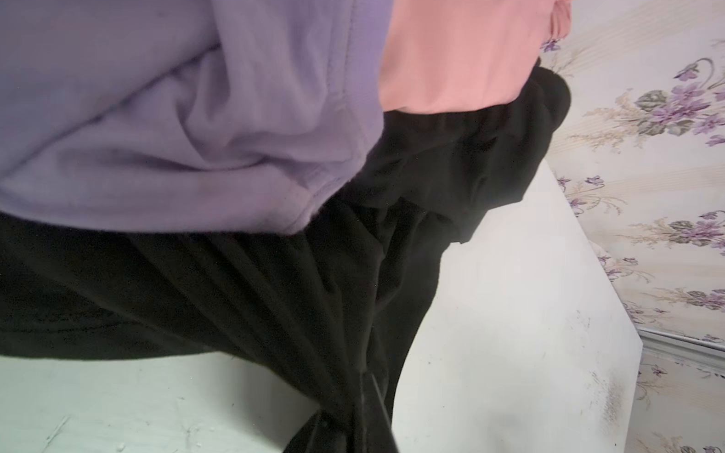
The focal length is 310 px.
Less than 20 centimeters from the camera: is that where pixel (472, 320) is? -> No
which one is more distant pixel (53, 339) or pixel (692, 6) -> Pixel (692, 6)
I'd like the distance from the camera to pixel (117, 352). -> Roughly 13.1 centimeters
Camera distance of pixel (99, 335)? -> Roughly 12.4 centimeters
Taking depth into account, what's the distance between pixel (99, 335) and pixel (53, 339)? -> Roughly 1.4 centimeters
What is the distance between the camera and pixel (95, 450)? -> Roughly 13.8 centimeters
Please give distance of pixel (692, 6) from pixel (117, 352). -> Roughly 44.3 centimeters
